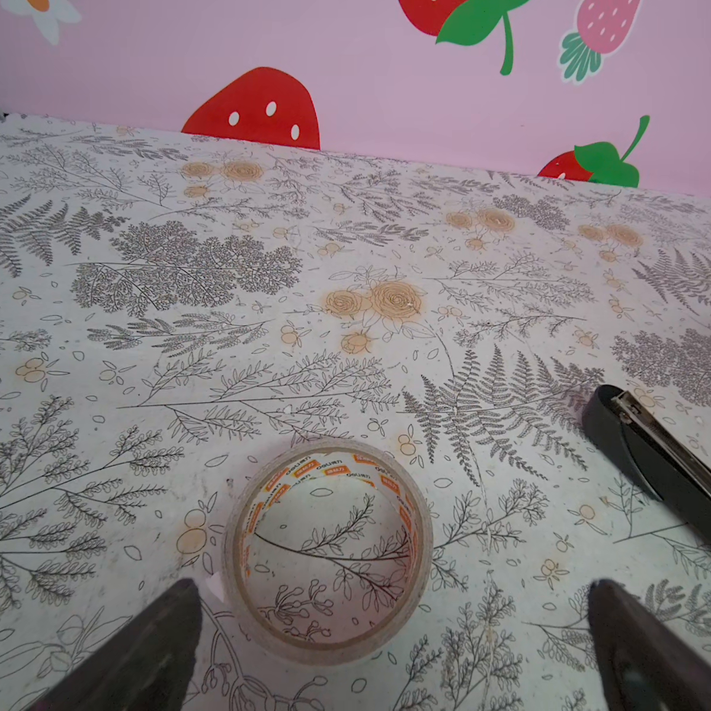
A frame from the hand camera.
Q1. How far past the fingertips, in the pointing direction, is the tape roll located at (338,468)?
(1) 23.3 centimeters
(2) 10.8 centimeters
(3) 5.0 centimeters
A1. (2)

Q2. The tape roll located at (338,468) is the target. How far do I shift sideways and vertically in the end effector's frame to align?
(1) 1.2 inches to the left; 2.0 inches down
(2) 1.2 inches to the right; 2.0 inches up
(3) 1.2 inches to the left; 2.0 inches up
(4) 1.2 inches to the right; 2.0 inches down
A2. (1)

